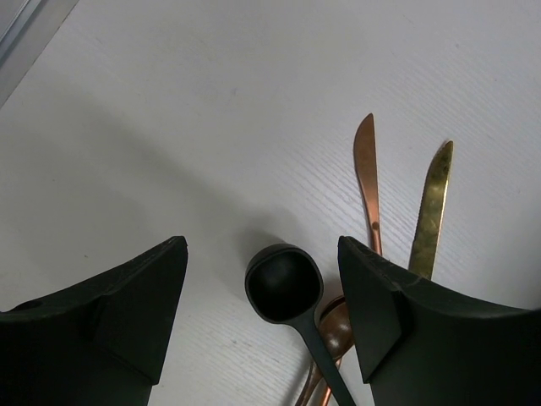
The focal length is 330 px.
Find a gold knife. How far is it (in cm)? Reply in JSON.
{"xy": [434, 194], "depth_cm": 22.9}
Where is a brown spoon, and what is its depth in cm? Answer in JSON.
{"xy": [335, 327], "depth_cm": 20.9}
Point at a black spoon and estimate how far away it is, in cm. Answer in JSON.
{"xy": [284, 282], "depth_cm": 20.4}
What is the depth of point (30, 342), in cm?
5.5
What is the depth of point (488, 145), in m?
0.23
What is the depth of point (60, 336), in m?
0.06
